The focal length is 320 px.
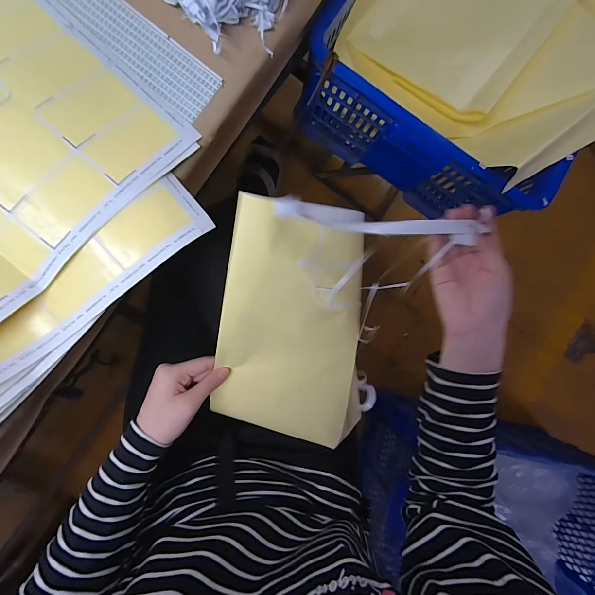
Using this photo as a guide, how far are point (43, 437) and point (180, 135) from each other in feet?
3.825

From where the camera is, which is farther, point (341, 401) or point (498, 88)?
point (498, 88)

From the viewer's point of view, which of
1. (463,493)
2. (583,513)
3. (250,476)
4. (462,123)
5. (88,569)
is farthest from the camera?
(583,513)

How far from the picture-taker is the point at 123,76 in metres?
0.323

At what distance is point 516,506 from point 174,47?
5.189 ft

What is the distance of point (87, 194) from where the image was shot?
0.312m

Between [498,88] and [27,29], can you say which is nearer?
[27,29]

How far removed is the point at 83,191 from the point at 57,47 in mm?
140

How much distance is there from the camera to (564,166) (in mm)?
478

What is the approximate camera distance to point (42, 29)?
1.012 feet

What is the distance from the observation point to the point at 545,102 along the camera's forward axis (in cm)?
48.8

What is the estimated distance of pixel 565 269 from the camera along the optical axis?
1493mm

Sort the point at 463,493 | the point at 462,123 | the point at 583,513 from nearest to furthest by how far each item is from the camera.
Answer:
the point at 463,493
the point at 462,123
the point at 583,513

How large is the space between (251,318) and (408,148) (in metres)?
0.357

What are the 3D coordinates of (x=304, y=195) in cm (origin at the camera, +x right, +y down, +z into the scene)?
(2.3, -35.9, 113.1)

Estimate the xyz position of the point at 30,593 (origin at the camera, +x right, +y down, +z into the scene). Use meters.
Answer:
(-0.236, 0.263, 0.286)

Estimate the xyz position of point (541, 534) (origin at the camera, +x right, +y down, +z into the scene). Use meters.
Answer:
(0.839, 0.817, 1.109)

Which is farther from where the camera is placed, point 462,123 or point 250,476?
point 462,123

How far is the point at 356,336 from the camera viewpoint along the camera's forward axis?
0.414m

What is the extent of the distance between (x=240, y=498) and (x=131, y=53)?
494 mm

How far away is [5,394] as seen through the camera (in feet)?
0.981

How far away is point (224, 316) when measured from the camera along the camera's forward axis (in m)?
0.337

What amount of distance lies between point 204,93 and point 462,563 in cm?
51.5
